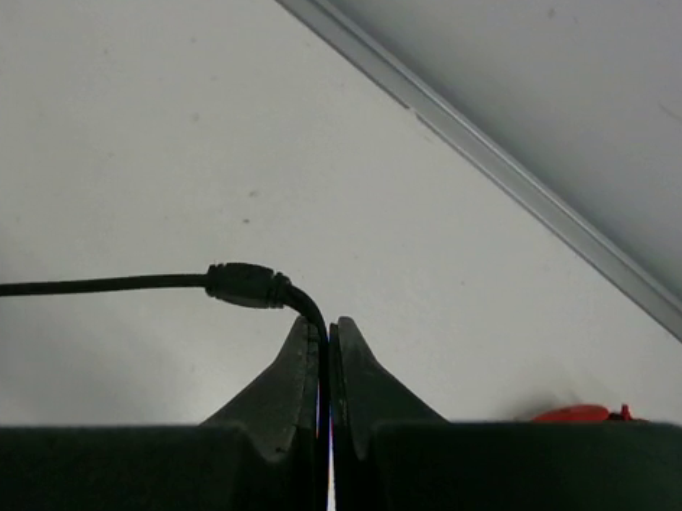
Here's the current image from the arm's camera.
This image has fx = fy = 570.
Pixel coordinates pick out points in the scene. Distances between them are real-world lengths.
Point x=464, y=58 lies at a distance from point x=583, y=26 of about 12.6 centimetres.
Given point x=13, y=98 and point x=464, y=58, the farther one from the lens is point x=464, y=58.
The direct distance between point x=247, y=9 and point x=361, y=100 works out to 14.6 centimetres.
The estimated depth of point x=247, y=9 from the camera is 55.5 centimetres.
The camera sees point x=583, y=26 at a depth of 48.9 centimetres.
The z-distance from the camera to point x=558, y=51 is 51.9 centimetres.
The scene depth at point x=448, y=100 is 63.1 centimetres.
